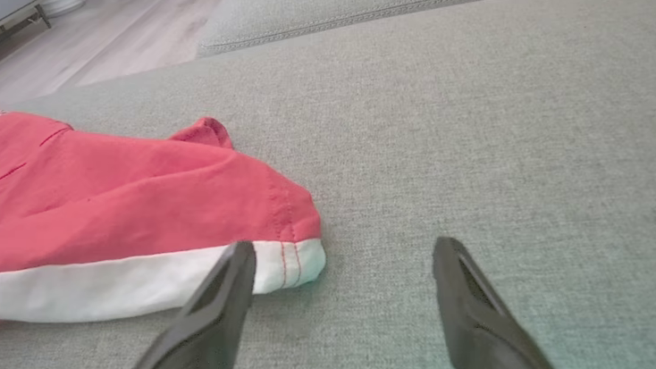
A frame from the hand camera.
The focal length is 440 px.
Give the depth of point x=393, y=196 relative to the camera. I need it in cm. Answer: 18cm.
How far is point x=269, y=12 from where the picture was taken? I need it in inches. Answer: 23in.
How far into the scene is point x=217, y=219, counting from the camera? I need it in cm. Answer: 16cm.
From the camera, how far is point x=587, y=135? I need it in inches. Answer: 7in.
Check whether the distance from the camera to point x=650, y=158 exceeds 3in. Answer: Yes.
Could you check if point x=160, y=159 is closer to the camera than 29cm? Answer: Yes.
